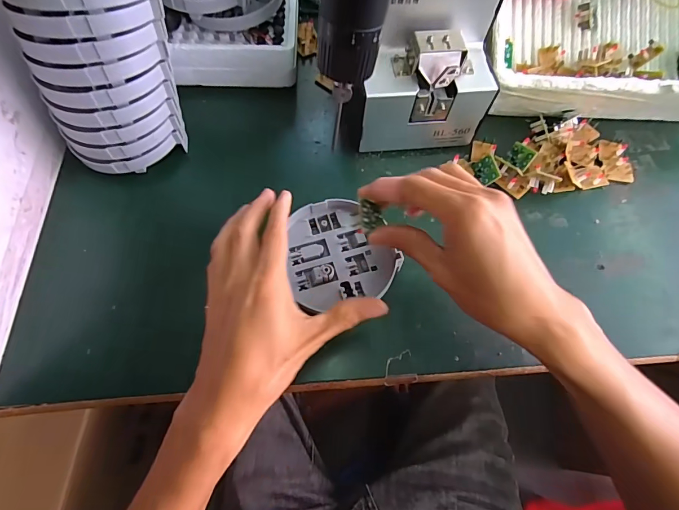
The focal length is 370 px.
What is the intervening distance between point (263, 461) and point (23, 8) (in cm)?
47.7

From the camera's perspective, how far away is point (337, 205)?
0.347m

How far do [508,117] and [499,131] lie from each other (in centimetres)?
2.2

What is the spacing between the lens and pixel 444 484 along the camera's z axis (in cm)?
45.1

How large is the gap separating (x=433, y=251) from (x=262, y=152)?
35.6 cm

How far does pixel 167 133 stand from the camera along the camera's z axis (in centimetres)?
35.7

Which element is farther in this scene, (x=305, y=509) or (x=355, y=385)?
(x=305, y=509)

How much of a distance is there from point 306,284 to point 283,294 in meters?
0.066

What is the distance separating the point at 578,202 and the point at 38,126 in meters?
0.524

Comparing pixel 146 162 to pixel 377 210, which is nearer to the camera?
pixel 377 210

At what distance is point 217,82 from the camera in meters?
0.416

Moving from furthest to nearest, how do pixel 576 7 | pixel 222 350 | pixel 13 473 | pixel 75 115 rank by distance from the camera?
pixel 13 473 → pixel 576 7 → pixel 75 115 → pixel 222 350

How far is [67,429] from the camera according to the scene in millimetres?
504

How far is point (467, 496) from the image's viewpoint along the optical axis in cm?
44.0

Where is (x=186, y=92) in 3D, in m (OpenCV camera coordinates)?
(-0.177, -0.188, 0.432)

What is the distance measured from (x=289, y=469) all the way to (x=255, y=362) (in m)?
0.285

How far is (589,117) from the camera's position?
1.352 feet

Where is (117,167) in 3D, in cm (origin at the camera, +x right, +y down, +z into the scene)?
(-20.8, -8.1, 34.8)

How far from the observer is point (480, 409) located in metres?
0.521

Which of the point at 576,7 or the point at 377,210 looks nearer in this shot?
the point at 377,210

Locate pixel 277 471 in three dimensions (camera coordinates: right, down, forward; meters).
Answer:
(-0.073, 0.255, 0.440)

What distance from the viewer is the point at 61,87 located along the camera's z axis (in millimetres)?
313

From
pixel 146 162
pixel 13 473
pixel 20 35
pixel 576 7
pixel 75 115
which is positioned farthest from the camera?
pixel 13 473
